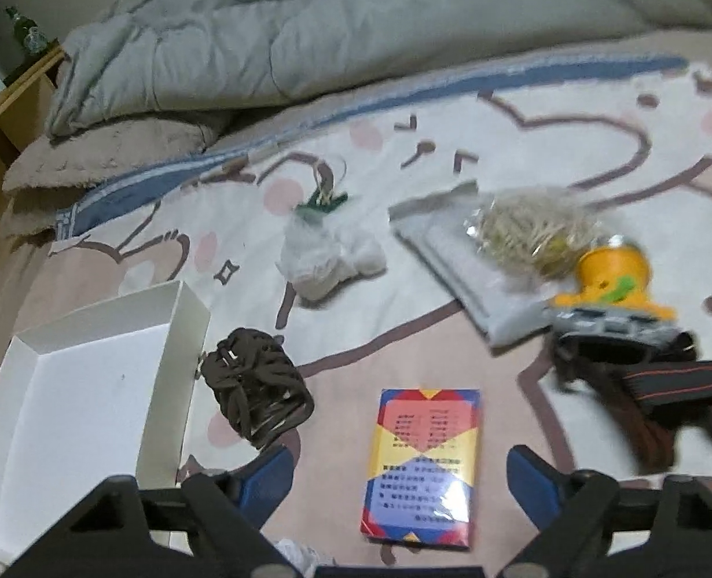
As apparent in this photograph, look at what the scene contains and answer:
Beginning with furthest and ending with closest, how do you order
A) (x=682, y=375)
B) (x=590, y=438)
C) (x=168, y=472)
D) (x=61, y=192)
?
(x=61, y=192), (x=168, y=472), (x=590, y=438), (x=682, y=375)

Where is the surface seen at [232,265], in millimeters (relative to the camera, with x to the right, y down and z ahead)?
(-124, -26, 421)

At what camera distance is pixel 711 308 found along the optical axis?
21.5 centimetres

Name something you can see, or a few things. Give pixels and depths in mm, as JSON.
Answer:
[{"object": "cartoon-print sheet", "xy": [596, 135], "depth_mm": 344}, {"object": "white tray", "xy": [82, 384], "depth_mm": 403}]

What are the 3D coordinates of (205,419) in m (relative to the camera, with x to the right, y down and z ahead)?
(-0.122, 0.100, 0.318)

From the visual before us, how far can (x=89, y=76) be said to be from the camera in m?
0.530

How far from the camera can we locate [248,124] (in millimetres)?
669

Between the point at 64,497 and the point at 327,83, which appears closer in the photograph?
the point at 64,497

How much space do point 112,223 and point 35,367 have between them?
9.26 inches

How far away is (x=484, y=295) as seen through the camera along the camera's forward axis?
0.890 feet

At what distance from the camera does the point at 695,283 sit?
23.0 cm

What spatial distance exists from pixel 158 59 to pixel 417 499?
68.8cm

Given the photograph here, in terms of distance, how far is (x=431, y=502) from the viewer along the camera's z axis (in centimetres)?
20.4

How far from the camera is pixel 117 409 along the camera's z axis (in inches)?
14.23

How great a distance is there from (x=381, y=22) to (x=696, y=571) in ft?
2.143

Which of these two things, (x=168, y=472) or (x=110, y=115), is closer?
(x=168, y=472)

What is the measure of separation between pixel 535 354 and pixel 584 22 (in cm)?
52.1

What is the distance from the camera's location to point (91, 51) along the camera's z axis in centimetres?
52.8
